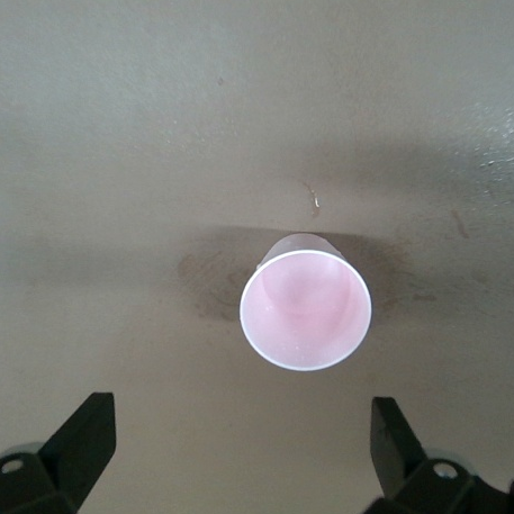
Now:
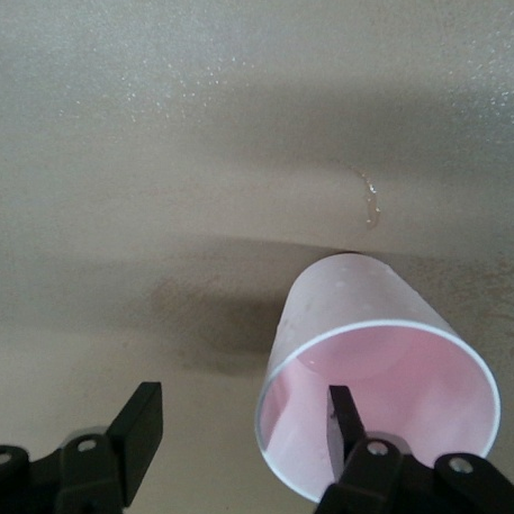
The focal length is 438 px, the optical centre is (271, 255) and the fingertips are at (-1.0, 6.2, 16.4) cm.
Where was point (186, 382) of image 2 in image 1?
[200, 327]
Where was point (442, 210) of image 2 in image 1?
[357, 204]
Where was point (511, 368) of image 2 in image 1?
[415, 309]
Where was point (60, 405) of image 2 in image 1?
[116, 346]
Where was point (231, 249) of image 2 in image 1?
[228, 233]
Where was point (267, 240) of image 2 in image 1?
[250, 227]
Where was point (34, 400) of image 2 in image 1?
[99, 343]
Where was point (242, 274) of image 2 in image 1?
[236, 250]
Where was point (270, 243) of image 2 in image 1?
[253, 229]
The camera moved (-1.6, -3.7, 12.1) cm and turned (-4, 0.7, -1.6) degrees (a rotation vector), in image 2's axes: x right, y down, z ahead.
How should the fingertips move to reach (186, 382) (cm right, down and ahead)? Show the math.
In image 1: (200, 327)
Lens distortion: small
Without the rotation = (200, 327) rotated by (4, -0.7, 1.6) degrees = (194, 294)
Disparity in y = 294 − 382 = -88 px
Pixels from centre = 294 − 255 = 39 px
Depth = (focal length × move down − pixels from centre × move ahead) ÷ disparity = (438 × (-3.7) − 39 × 12.1) ÷ (-88) = (-1620.6 − 471.9) ÷ (-88) = -2092.5 ÷ (-88) = 23.8 cm
Right of the camera = (x − centre x) × depth ÷ focal length = (186 − 271) × 23.8 ÷ 438 = -4.6 cm
Down from the camera = (y − centre y) × depth ÷ focal length = (382 − 255) × 23.8 ÷ 438 = 6.9 cm
From the fingertips = (right, down, depth) − fingertips = (-4.6, 6.9, 23.8) − (-1.0, 6.2, 16.4) = (-3.6, 0.7, 7.4) cm
Would the fingertips close on that exact spot? no
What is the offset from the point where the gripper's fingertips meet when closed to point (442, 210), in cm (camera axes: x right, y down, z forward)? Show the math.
In image 1: (357, 204)
Lens distortion: small
Without the rotation = (357, 204) rotated by (4, -0.7, 1.6) degrees = (354, 175)
Disparity in x = 354 − 442 = -88 px
Pixels from centre = 354 − 271 = 83 px
Depth = (focal length × move right − pixels from centre × move ahead) ÷ disparity = (438 × (-1.6) − 83 × 12.1) ÷ (-88) = (-700.8 − 1004.3) ÷ (-88) = -1705.1 ÷ (-88) = 19.4 cm
Right of the camera = (x − centre x) × depth ÷ focal length = (442 − 271) × 19.4 ÷ 438 = 7.6 cm
Down from the camera = (y − centre y) × depth ÷ focal length = (210 − 255) × 19.4 ÷ 438 = -2.0 cm
From the fingertips = (right, down, depth) − fingertips = (7.6, -2.0, 19.4) − (-1.0, 6.2, 16.4) = (8.6, -8.2, 3.0) cm
Would the fingertips close on that exact spot? no
